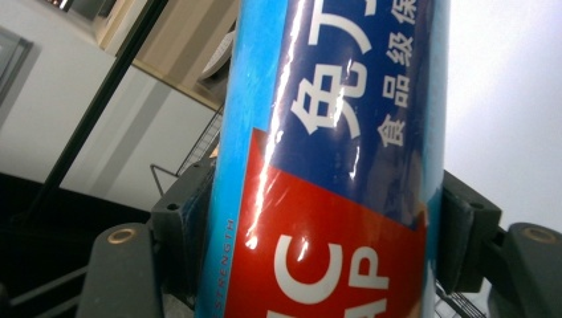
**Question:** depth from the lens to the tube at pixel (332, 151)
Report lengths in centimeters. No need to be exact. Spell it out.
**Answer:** six centimetres

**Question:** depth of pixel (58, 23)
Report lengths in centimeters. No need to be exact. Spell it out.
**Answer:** one hundred six centimetres

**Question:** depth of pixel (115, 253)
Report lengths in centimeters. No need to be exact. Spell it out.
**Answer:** six centimetres

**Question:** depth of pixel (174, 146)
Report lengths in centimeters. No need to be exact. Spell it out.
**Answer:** one hundred forty-one centimetres

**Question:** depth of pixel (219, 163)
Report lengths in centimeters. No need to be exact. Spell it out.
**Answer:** seven centimetres

